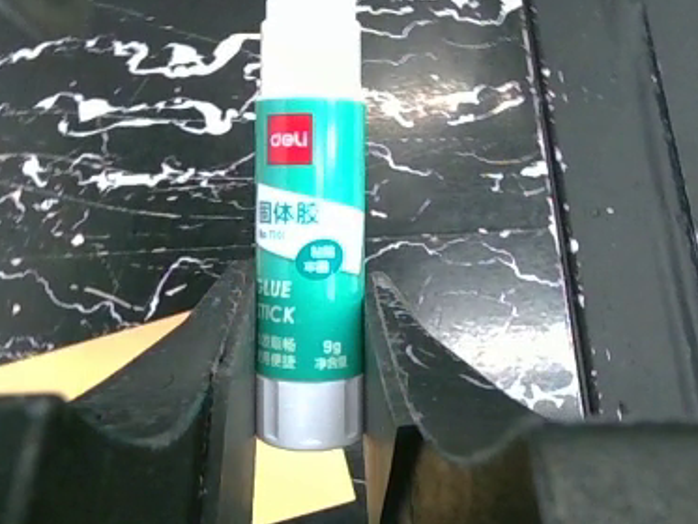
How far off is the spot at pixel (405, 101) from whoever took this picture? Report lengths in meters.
Approximately 0.403 meters.
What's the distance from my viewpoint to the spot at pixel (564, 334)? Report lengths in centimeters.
36.4 centimeters, roughly.
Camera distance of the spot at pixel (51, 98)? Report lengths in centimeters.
Roughly 42.2 centimeters.
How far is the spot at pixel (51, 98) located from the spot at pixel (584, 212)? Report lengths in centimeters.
roughly 31.0 centimeters
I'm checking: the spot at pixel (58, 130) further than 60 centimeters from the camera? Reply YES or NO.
NO
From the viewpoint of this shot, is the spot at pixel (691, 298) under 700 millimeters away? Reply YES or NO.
YES
